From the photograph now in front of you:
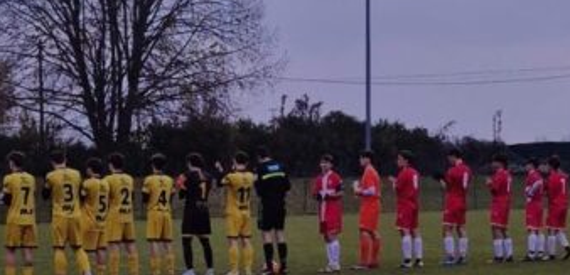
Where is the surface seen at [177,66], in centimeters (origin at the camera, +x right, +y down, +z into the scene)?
(-460, -304, 4878)

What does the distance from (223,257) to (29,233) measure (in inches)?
321

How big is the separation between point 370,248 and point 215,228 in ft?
52.8

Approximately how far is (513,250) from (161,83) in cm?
2630

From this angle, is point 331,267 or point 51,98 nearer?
point 331,267

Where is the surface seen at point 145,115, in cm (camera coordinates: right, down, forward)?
(-615, -97, 5014)

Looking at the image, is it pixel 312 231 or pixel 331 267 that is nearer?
pixel 331 267

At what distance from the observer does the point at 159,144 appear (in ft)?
172

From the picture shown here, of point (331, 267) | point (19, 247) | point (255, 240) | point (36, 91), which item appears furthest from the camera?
point (36, 91)

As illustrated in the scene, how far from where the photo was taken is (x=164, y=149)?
52735mm

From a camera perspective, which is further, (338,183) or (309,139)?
(309,139)

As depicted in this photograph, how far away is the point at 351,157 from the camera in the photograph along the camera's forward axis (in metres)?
63.1

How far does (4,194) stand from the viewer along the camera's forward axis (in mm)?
16726

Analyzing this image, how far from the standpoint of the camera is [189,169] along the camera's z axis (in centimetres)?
1909

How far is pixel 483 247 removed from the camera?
26609mm

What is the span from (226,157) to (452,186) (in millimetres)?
34415

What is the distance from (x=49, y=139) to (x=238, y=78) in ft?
30.1

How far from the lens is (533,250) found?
2212 cm

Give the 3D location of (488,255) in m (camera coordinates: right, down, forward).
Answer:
(4.30, 2.50, 23.88)

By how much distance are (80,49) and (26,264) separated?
1264 inches

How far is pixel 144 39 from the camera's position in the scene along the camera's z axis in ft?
161

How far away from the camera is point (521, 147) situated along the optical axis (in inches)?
2804

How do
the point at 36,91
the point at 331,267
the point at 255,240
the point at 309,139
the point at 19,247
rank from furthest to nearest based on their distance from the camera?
the point at 309,139
the point at 36,91
the point at 255,240
the point at 331,267
the point at 19,247
